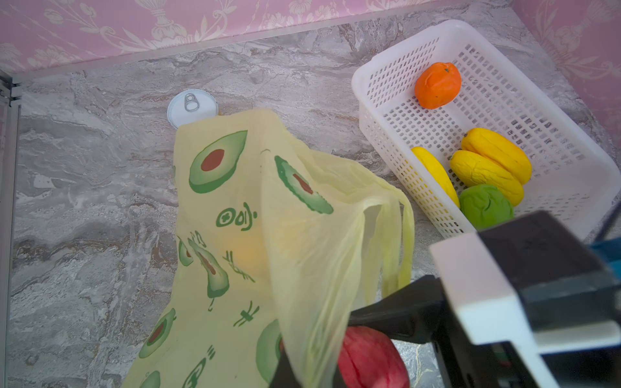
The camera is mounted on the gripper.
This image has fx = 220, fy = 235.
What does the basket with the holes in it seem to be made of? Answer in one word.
Plastic
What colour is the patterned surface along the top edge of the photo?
It is pink with a pale floral pattern.
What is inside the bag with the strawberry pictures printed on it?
The pictures printed on the bag are avocados, not strawberries, and a red item can be seen near its opening.
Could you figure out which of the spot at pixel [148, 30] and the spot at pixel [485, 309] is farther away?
It's the spot at pixel [148, 30].
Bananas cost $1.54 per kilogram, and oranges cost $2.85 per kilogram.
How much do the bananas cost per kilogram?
$1.54 per kilogram
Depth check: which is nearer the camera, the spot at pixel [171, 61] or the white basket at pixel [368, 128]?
The white basket at pixel [368, 128] is closer to the camera.
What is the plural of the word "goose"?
Geese
